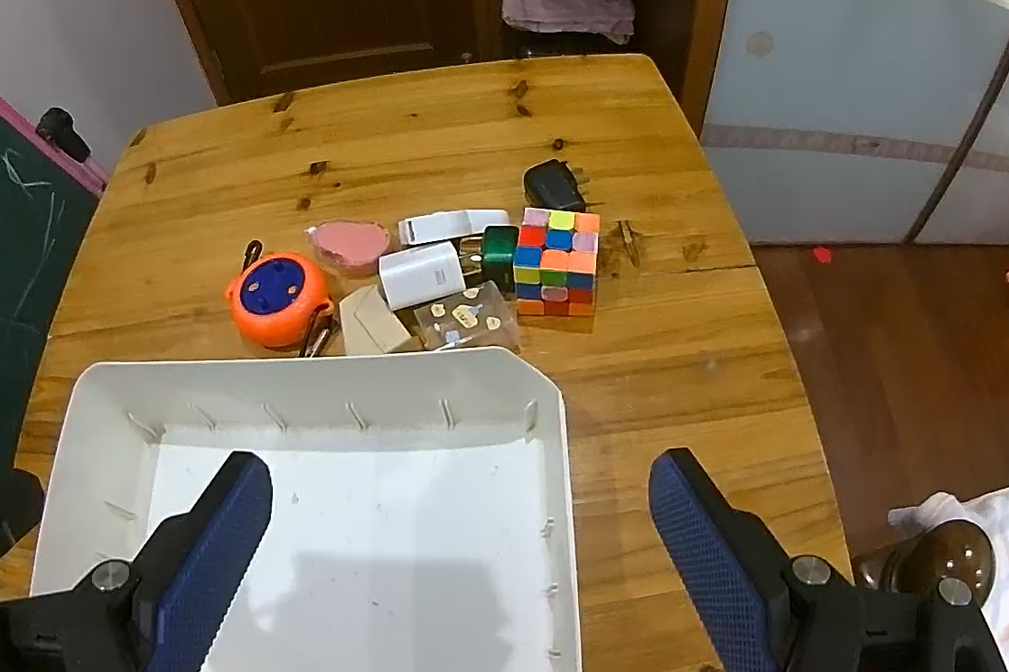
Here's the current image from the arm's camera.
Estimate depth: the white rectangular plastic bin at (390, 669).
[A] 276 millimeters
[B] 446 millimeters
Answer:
A
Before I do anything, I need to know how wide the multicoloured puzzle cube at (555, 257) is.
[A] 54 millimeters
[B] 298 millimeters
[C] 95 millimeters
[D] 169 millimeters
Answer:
A
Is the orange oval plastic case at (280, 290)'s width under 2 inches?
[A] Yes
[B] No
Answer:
B
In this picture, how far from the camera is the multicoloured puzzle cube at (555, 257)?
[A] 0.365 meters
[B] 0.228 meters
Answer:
A
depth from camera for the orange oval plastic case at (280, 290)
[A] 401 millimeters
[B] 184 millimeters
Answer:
A
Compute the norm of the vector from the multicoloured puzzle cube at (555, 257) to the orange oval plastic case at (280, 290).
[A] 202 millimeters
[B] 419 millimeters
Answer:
A
